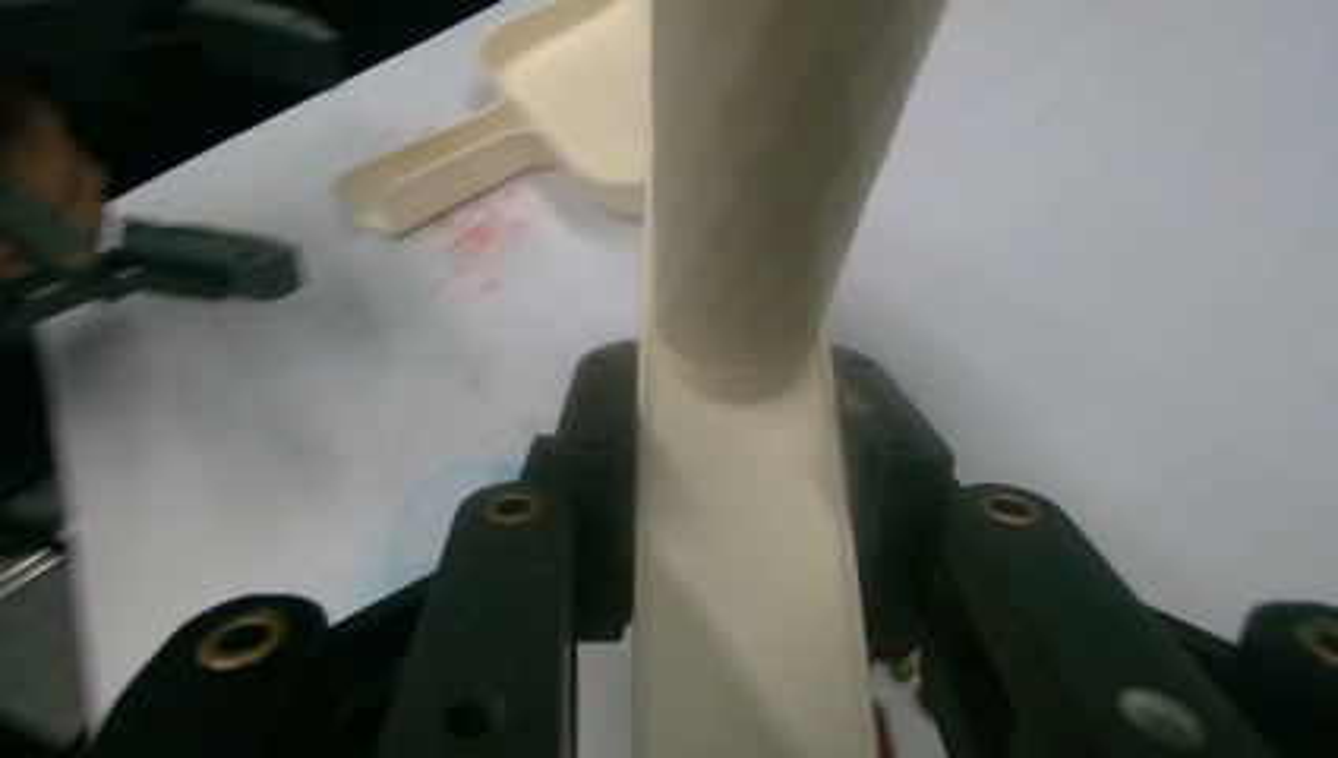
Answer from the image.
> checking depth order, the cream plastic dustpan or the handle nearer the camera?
handle
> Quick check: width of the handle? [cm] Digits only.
3.2
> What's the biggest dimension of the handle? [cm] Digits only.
8.3
